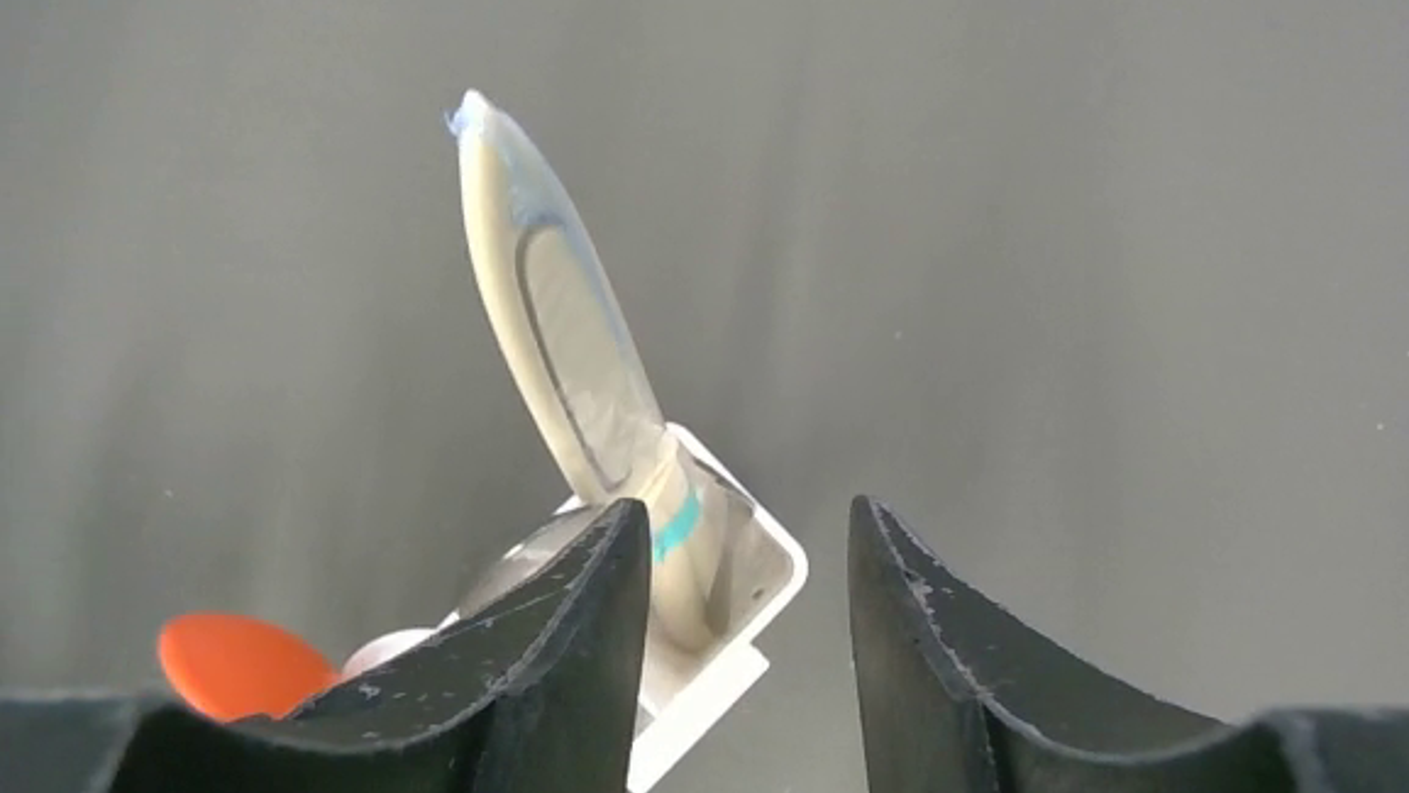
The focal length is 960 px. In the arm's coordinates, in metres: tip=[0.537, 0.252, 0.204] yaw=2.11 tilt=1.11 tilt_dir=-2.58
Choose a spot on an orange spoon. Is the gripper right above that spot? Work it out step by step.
Orange spoon: at (238, 667)
Going straight down, the gripper lands at: (764, 549)
Error right in the picture ≈ -0.095 m
Error up in the picture ≈ -0.025 m
Picture right, in the arm's axes = (cos(yaw), sin(yaw)) = (cos(2.11), sin(2.11)) = (-0.513, 0.858)
Picture up, in the arm's axes = (-sin(yaw), cos(yaw)) = (-0.858, -0.513)
Move = error right * picture right + error up * picture up = -0.095 * (-0.513, 0.858) + (-0.025) * (-0.858, -0.513) = (0.070, -0.069) m
New position = tip + move = (0.537, 0.252) + (0.070, -0.069) = (0.607, 0.183) m
Distance to move = sqrt(0.070^2 + (-0.069)^2) = 0.098 m
Lined up (within 0.02 m)? 0.098 >= 0.02, so no
